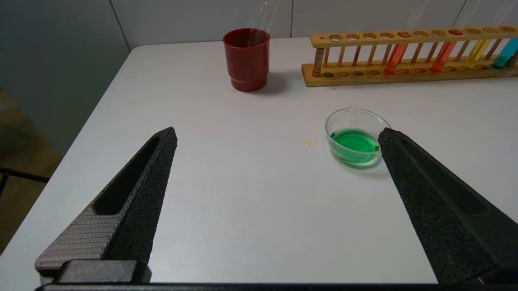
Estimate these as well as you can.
1. Can you work out the 3D position of the dark red cup relative to the camera? Please use x right, y down, z forward and give the numbers in centimetres.
-1.5, -14.2, 43.3
